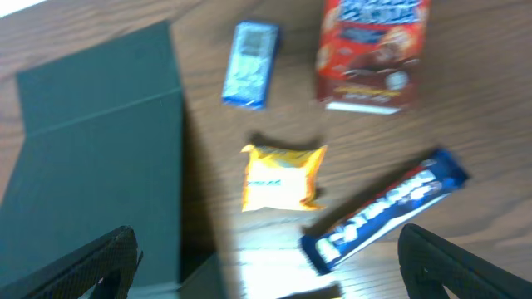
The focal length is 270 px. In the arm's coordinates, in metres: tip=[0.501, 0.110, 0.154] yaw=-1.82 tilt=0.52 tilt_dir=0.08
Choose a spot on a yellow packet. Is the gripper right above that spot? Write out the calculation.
Yellow packet: pixel (281, 169)
Spot straight below the gripper: (292, 199)
Offset right in the image ≈ -0.009 m
Offset up in the image ≈ 0.024 m
Image right, in the arm's axes = (cos(yaw), sin(yaw)) = (cos(-1.82), sin(-1.82)) = (-0.247, -0.969)
Image up, in the arm's axes = (-sin(yaw), cos(yaw)) = (0.969, -0.247)
Move = offset right × image right + offset up × image up = -0.009 × (-0.247, -0.969) + 0.024 × (0.969, -0.247) = (0.025, 0.003) m
New position = tip + move = (0.501, 0.110) + (0.025, 0.003) = (0.526, 0.113) m
Length of the move = √(0.025² + 0.003²) = 0.025 m
Lined up (within 0.02 m)? 0.025 ≥ 0.02, so no
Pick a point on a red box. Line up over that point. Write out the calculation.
Red box: pixel (371, 28)
Spot straight below the gripper: (292, 199)
Offset right in the image ≈ 0.062 m
Offset up in the image ≈ 0.134 m
Image right, in the arm's axes = (cos(yaw), sin(yaw)) = (cos(-1.82), sin(-1.82)) = (-0.247, -0.969)
Image up, in the arm's axes = (-sin(yaw), cos(yaw)) = (0.969, -0.247)
Move = offset right × image right + offset up × image up = 0.062 × (-0.247, -0.969) + 0.134 × (0.969, -0.247) = (0.115, -0.093) m
New position = tip + move = (0.501, 0.110) + (0.115, -0.093) = (0.616, 0.017) m
Length of the move = √(0.115² + (-0.093)²) = 0.148 m
Lined up already (within 0.02 m)? 0.148 ≥ 0.02, so no
